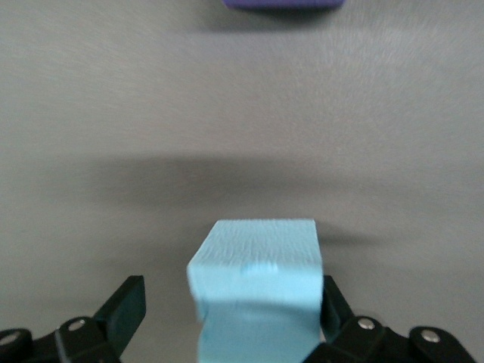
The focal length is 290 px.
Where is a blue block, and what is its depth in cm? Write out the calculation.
Pixel: (255, 270)
Endpoints: (191, 292), (321, 290)
Size in pixels = sqrt((321 - 191)^2 + (292 - 290)^2) = 130 px
Actual size: about 5.5 cm
Distance = focal length * actual size / size in pixels = 290 * 5.5 / 130 = 12.3 cm
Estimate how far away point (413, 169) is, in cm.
15.8
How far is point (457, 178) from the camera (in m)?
0.16
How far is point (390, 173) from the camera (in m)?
0.16
